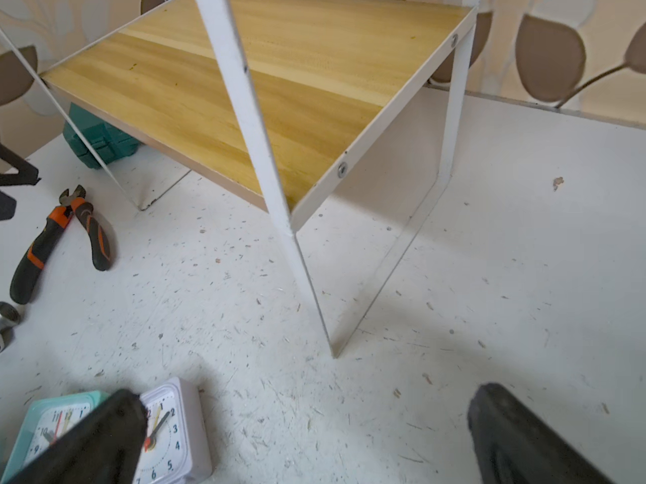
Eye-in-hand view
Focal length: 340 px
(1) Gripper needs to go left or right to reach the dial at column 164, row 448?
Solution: It's left for the dial at column 164, row 448.
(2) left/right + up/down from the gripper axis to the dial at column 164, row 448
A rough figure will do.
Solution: Move the gripper 0.09 metres to the left and 0.14 metres down.
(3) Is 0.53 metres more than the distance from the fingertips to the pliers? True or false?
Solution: true
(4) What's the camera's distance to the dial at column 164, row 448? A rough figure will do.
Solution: Roughly 0.23 metres from the viewpoint.
